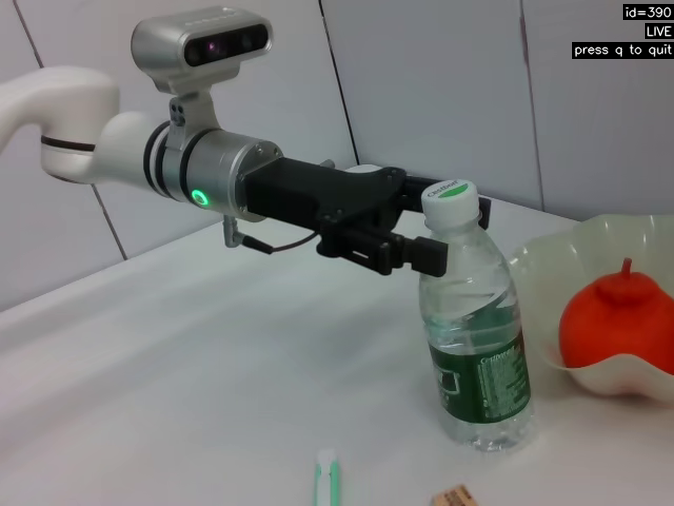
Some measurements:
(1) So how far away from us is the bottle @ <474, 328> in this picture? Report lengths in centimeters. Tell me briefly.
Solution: Maybe 37.3 cm.
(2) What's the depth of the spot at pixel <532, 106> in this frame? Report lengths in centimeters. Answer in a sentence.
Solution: I'd estimate 67.7 cm.
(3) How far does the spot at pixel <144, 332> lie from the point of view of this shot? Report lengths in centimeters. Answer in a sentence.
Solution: It's about 68.2 cm away.
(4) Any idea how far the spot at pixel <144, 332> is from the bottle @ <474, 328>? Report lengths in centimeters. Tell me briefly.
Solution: Roughly 42.4 cm in a straight line.
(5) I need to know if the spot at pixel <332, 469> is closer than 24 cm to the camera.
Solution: no
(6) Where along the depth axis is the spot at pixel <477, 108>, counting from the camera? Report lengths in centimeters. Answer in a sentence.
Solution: The spot at pixel <477, 108> sits about 75.0 cm away.
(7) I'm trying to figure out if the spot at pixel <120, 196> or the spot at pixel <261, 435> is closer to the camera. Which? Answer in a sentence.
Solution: The closer one is the spot at pixel <261, 435>.
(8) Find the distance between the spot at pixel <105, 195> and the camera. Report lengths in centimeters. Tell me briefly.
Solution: Estimated at 85.2 cm.
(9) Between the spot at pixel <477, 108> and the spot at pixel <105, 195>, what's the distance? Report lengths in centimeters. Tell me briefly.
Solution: About 49.2 cm, straight-line.
